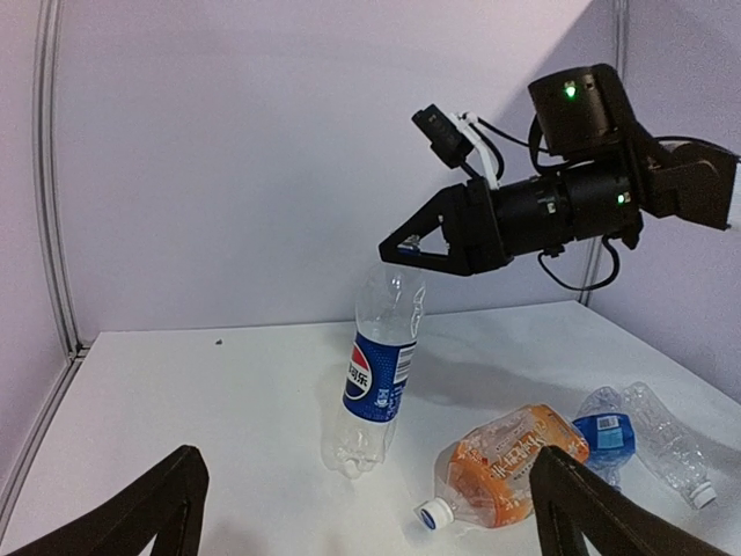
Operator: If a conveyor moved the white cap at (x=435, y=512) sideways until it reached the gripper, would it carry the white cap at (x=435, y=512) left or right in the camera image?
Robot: Left
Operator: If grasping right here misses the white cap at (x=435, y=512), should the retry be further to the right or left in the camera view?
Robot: Right
